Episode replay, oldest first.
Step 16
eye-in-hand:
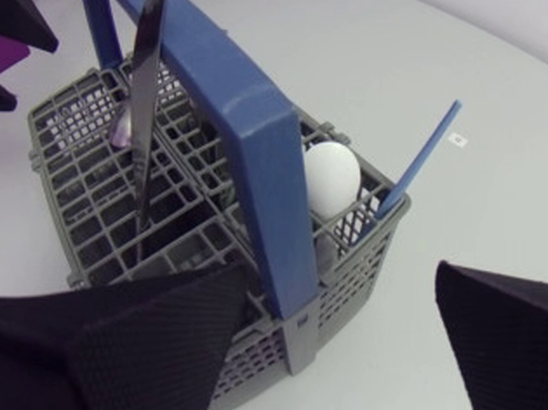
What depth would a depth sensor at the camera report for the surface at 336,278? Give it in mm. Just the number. 166
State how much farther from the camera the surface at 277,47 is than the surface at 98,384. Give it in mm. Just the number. 425
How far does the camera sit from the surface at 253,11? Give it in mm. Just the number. 550
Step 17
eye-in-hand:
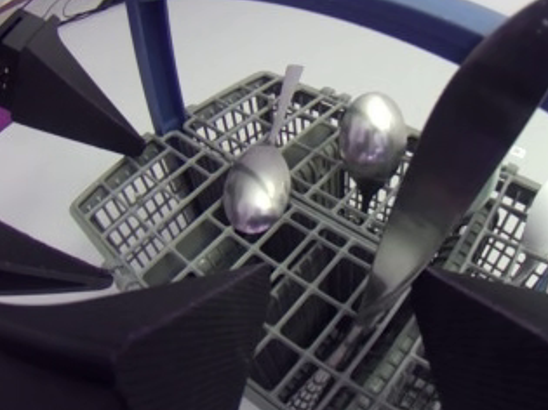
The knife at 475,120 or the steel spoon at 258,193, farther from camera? steel spoon
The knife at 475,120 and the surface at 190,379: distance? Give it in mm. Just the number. 72
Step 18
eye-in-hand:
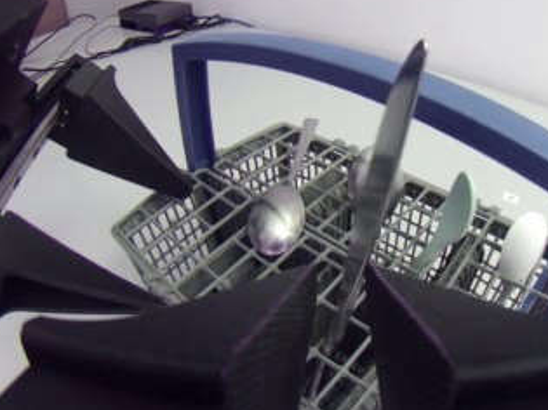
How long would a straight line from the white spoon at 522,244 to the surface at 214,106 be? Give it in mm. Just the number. 501
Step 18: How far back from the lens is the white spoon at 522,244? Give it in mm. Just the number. 153
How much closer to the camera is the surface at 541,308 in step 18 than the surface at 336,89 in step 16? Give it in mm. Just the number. 270
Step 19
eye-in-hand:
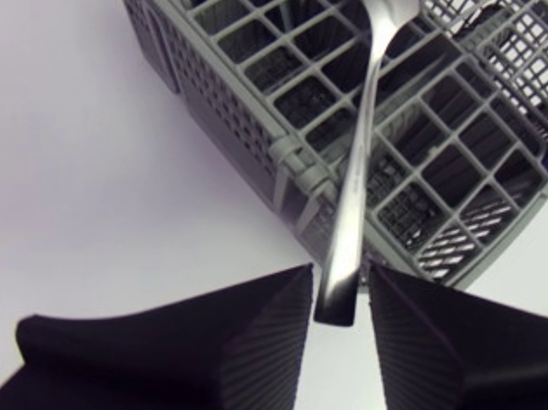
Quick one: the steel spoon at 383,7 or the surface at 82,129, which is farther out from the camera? surface at 82,129
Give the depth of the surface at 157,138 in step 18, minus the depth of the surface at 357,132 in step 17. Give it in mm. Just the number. 374
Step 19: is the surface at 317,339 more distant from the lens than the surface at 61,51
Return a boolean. False
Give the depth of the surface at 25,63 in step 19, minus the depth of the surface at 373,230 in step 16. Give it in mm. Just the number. 80
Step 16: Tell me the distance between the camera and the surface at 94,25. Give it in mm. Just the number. 214
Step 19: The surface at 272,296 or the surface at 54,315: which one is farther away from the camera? surface at 54,315
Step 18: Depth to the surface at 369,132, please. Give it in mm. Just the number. 485
